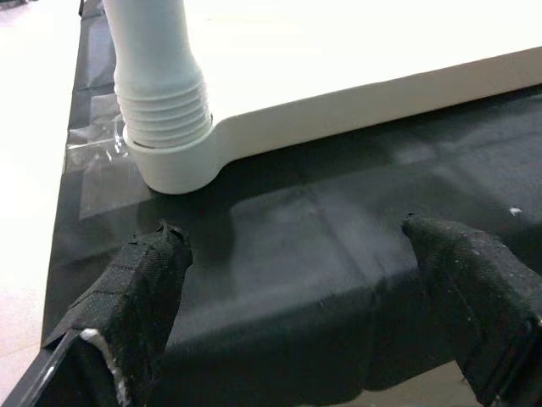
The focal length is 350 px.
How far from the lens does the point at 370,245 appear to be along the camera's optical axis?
180 millimetres

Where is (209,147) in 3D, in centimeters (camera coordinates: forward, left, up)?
(20.2, 3.6, 3.3)

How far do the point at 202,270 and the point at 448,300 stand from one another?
0.121m

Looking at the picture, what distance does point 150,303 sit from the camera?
0.249ft

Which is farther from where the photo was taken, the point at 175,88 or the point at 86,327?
the point at 175,88

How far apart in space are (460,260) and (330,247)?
0.337ft

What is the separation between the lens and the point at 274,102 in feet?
0.685

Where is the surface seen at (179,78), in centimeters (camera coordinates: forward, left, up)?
(17.1, 4.5, 6.2)

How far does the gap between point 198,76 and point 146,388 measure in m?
0.149

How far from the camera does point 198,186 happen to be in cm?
21.0

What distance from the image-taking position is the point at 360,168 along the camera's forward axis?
220 millimetres

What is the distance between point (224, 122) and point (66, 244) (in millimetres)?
112

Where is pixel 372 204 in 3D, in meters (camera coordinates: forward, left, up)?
(0.198, -0.059, -0.001)

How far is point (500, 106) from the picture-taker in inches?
10.45

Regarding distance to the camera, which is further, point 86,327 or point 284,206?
point 284,206

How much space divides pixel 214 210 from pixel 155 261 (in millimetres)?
120

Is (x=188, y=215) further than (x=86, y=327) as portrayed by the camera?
Yes

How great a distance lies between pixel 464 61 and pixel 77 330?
270 mm

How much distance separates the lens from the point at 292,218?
0.194 m

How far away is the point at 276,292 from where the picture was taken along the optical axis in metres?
0.164

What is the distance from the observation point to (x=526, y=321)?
64mm
